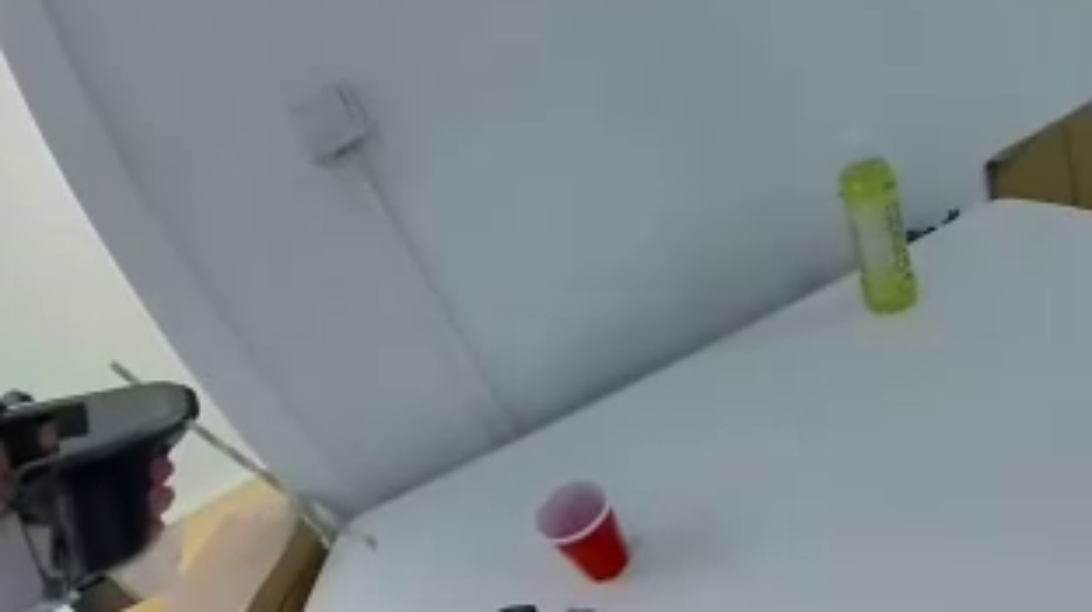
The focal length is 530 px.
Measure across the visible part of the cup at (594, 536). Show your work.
Real size: about 9.3 cm
Endpoints: (552, 493), (626, 568)
Size in pixels = sqrt((626 - 552)^2 + (568 - 493)^2) = 105 px
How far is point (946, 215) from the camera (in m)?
0.884
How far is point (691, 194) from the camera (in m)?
0.768
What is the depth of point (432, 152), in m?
0.674
